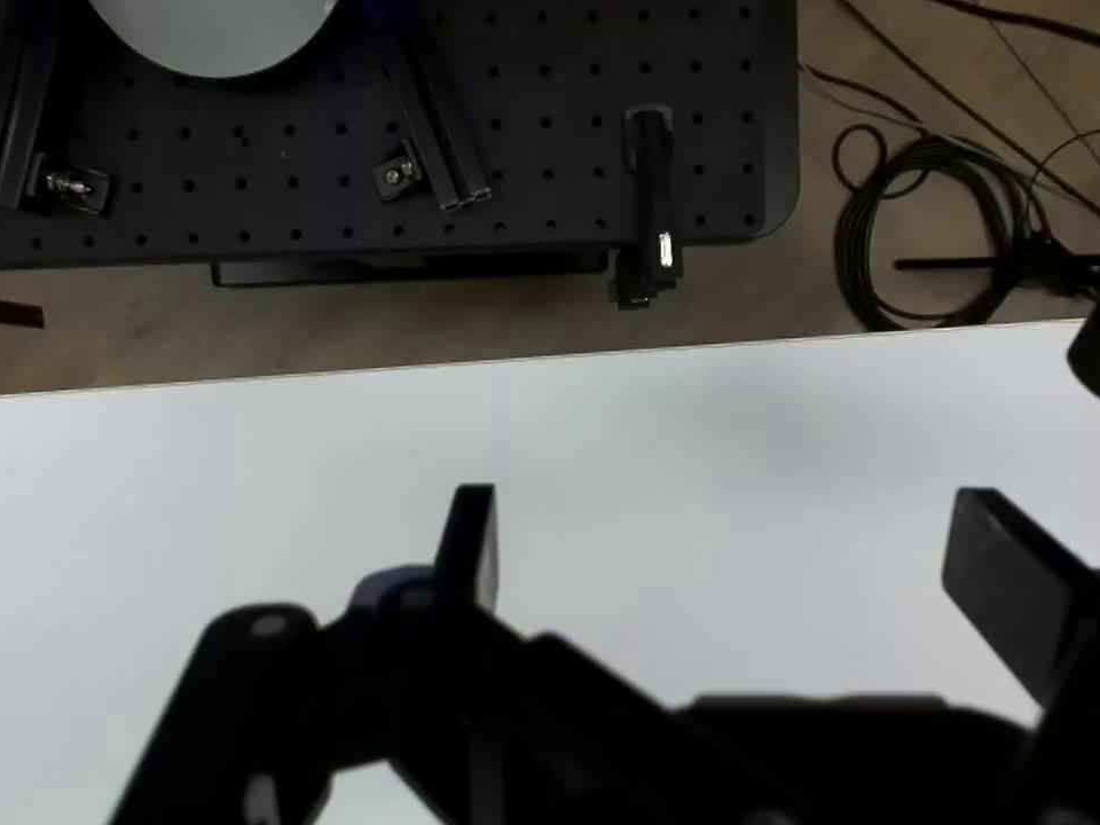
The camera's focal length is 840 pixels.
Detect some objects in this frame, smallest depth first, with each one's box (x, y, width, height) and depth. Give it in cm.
1. black clamp: [24, 152, 87, 63], 48.2 cm
2. black metal bracket: [367, 0, 126, 212], 48.3 cm
3. black clamp: [614, 105, 70, 204], 48.4 cm
4. black clamp: [372, 139, 55, 64], 49.2 cm
5. coiled black cable: [834, 134, 214, 197], 141.7 cm

